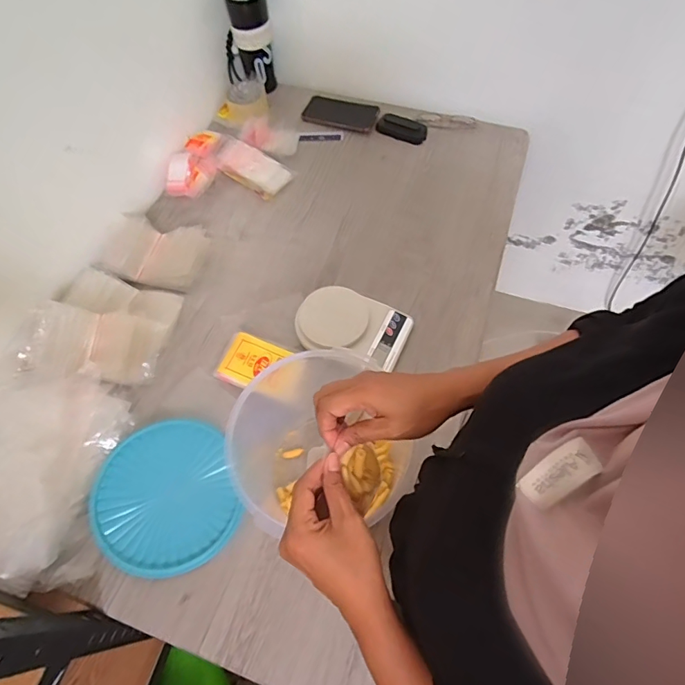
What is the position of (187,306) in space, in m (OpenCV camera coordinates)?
(-0.266, -0.062, 0.782)

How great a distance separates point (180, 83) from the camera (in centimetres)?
95.1

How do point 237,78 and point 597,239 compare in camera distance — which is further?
point 597,239

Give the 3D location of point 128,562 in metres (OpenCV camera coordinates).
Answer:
(-0.286, 0.294, 0.610)

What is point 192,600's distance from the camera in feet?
1.955

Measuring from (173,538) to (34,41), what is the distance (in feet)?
2.784

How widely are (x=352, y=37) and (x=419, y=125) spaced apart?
220 millimetres

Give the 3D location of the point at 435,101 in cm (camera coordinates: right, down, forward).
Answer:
(21.2, -54.9, 104.0)

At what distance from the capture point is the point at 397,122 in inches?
38.39

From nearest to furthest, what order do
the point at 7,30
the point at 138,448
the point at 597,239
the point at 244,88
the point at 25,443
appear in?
the point at 25,443, the point at 138,448, the point at 7,30, the point at 244,88, the point at 597,239

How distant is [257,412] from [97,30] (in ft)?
2.462

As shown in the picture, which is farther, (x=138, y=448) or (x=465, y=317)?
(x=465, y=317)

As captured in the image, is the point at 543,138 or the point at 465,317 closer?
the point at 465,317

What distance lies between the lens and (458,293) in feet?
2.681

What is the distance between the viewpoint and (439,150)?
95.7 cm

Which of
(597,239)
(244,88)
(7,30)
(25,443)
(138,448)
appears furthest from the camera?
(597,239)

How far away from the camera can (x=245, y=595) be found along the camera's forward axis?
23.81 inches

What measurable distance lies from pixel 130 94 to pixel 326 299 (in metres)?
0.586

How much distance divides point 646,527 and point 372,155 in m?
0.889

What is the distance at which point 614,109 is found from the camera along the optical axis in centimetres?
95.3

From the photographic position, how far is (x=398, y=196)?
0.893m

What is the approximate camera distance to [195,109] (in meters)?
0.995

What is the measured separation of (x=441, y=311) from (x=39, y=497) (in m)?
0.655
